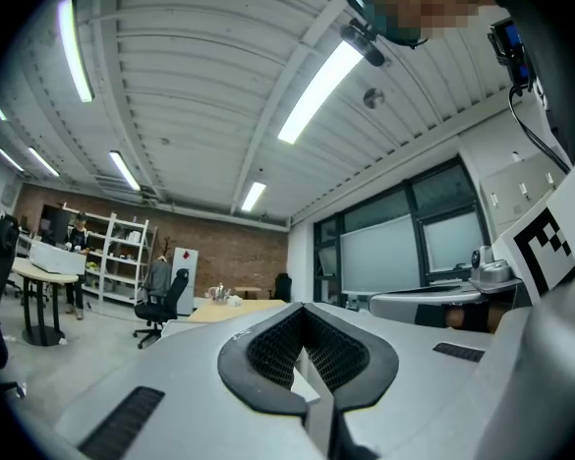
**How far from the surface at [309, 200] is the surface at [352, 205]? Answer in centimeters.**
about 101 centimetres

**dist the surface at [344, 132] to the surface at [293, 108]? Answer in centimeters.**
about 83 centimetres

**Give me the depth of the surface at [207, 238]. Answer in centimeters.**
about 380 centimetres

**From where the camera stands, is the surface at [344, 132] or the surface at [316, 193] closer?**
the surface at [344, 132]

